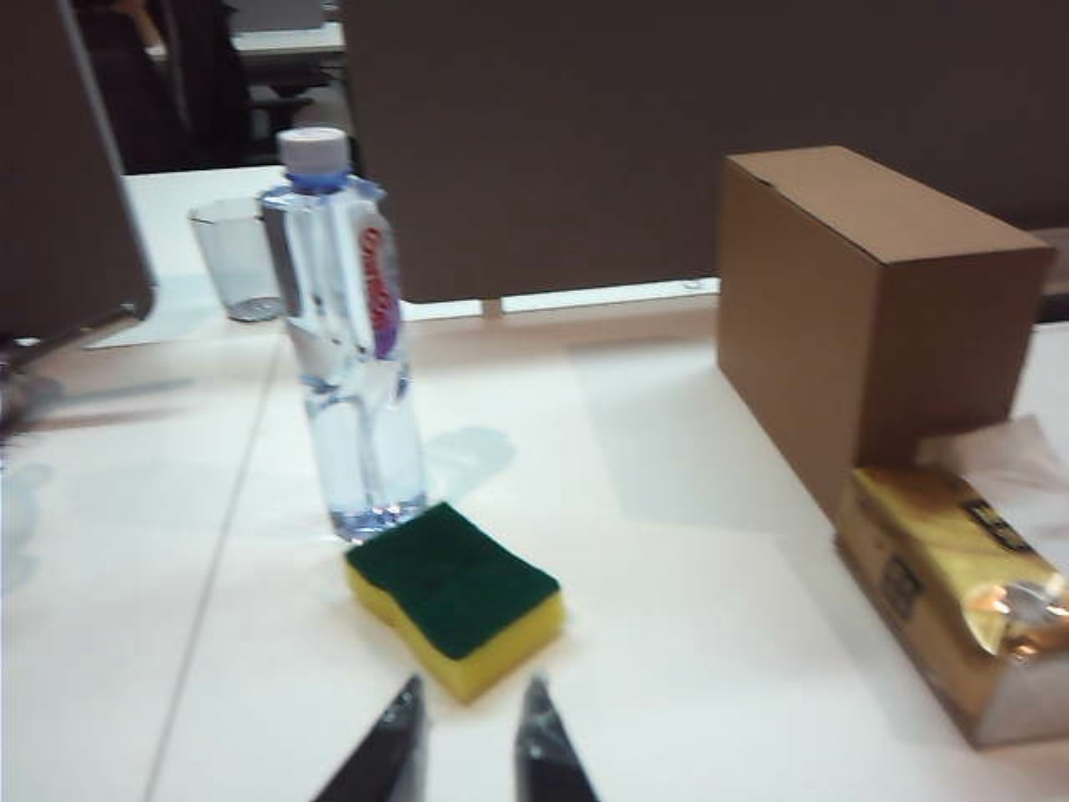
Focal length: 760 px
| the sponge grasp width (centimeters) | 6.9 |
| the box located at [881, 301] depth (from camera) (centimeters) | 37.8 |
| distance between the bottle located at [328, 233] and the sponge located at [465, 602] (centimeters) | 19.4 |
